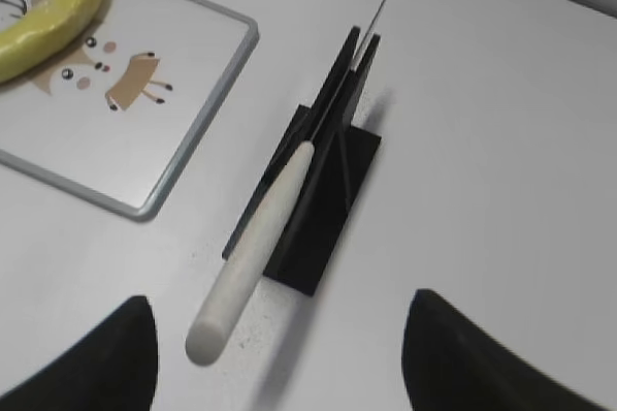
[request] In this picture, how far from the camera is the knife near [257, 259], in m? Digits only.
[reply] 0.244
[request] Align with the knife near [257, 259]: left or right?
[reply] left
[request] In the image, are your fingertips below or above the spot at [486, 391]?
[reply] above
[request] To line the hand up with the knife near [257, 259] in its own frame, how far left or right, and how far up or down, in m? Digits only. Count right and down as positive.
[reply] (-0.011, 0.041)
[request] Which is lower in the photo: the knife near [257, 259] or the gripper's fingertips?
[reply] the gripper's fingertips
